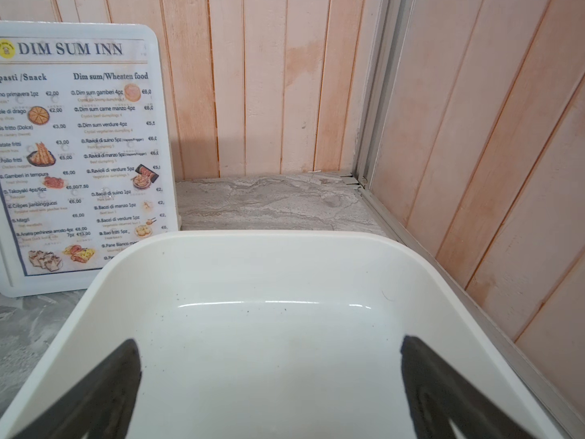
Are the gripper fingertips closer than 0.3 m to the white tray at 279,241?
Yes.
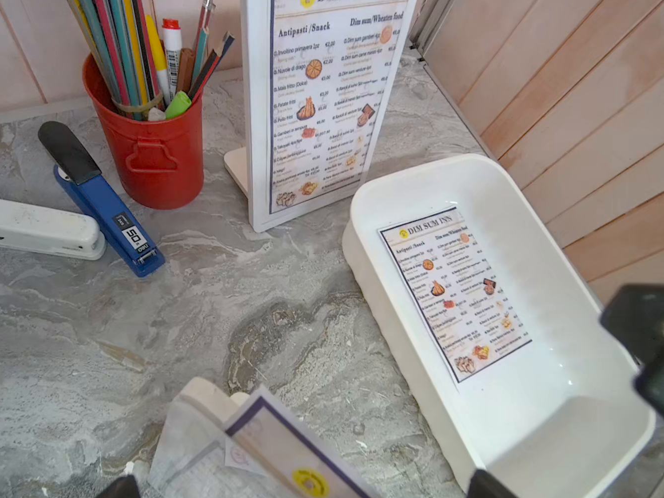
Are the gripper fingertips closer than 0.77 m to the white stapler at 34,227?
Yes.
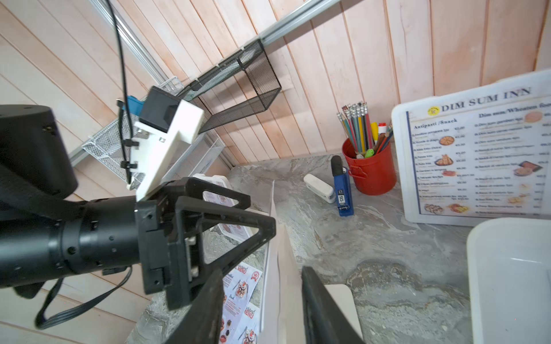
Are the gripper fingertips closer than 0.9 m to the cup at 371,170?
Yes.
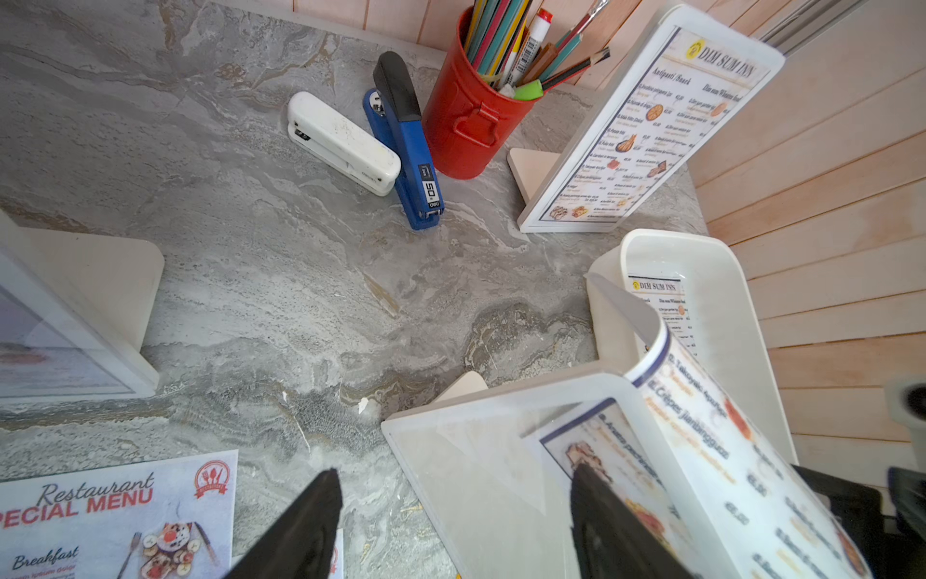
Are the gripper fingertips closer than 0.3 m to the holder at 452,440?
Yes.
